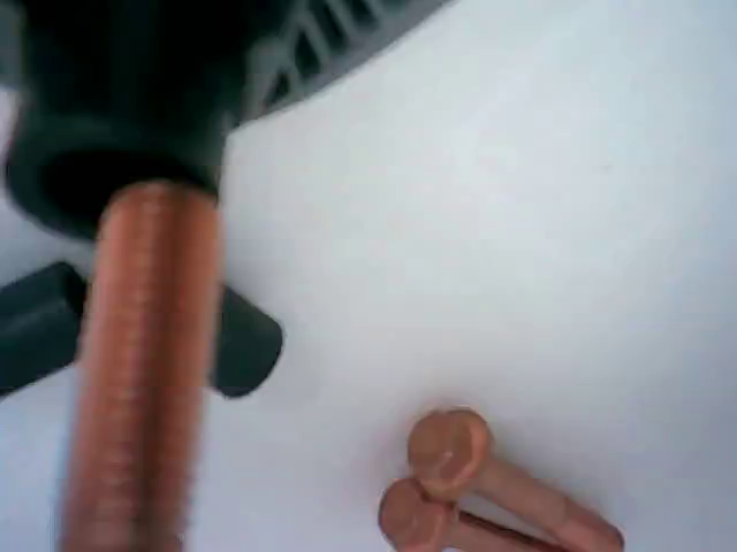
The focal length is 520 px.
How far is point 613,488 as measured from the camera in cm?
17.4

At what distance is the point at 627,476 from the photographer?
0.174 metres

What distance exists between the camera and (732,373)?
17.7cm

